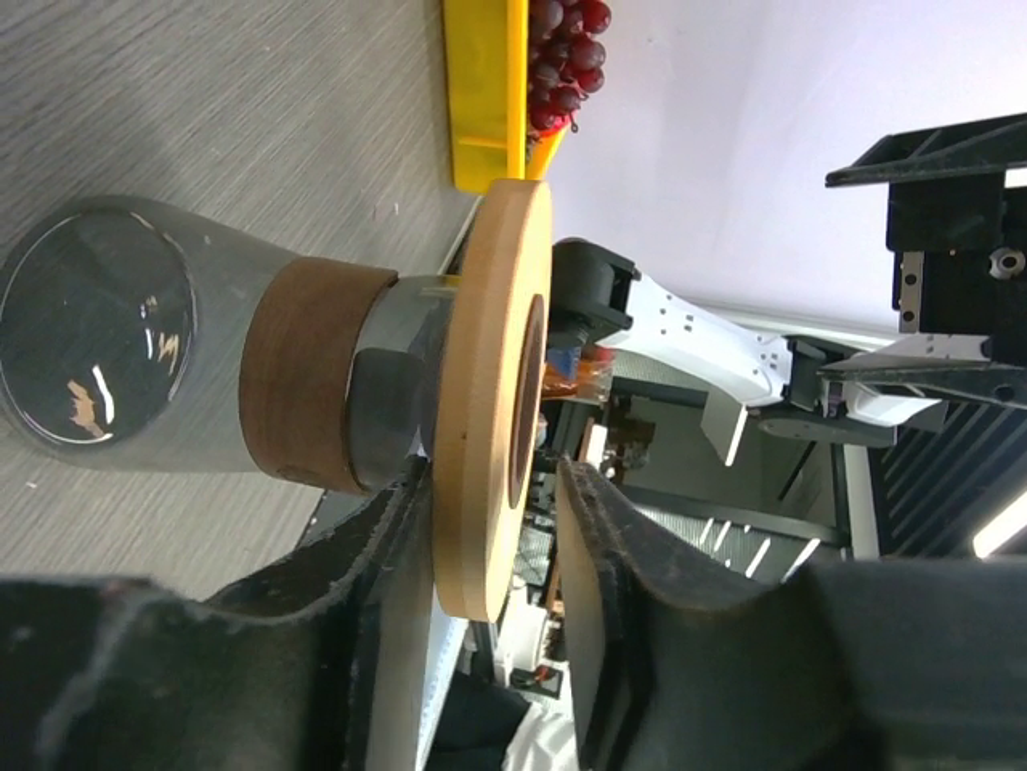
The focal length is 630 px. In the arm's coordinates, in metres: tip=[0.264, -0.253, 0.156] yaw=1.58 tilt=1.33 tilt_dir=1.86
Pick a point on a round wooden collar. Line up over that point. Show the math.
Round wooden collar: at (490, 392)
Going straight down, the gripper lands at: (330, 436)
Offset right in the picture: about -0.015 m (measured parallel to the ground, though from here the point appears right of the landing spot)
Offset up in the picture: about 0.031 m
Picture right, in the arm's axes = (cos(yaw), sin(yaw)) = (cos(1.58), sin(1.58)) = (-0.009, 1.000)
Picture up, in the arm's axes = (-sin(yaw), cos(yaw)) = (-1.000, -0.009)
Move = offset right * picture right + offset up * picture up = -0.015 * (-0.009, 1.000) + 0.031 * (-1.000, -0.009) = (-0.031, -0.015) m
Target = tip + move = (0.264, -0.253) + (-0.031, -0.015) = (0.233, -0.268) m
Length of the move = sqrt((-0.031)^2 + (-0.015)^2) = 0.034 m
Lined up already (within 0.02 m)? 0.034 >= 0.02, so no
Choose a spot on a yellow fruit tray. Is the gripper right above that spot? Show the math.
Yellow fruit tray: at (487, 31)
Going straight down, the gripper lands at: (330, 436)
Offset right in the picture: about 0.367 m
Offset up in the picture: about 0.058 m
Picture right, in the arm's axes = (cos(yaw), sin(yaw)) = (cos(1.58), sin(1.58)) = (-0.009, 1.000)
Picture up, in the arm's axes = (-sin(yaw), cos(yaw)) = (-1.000, -0.009)
Move = offset right * picture right + offset up * picture up = 0.367 * (-0.009, 1.000) + 0.058 * (-1.000, -0.009) = (-0.061, 0.366) m
Target = tip + move = (0.264, -0.253) + (-0.061, 0.366) = (0.203, 0.113) m
Length of the move = sqrt((-0.061)^2 + 0.366^2) = 0.371 m
Lined up (within 0.02 m)? 0.371 >= 0.02, so no
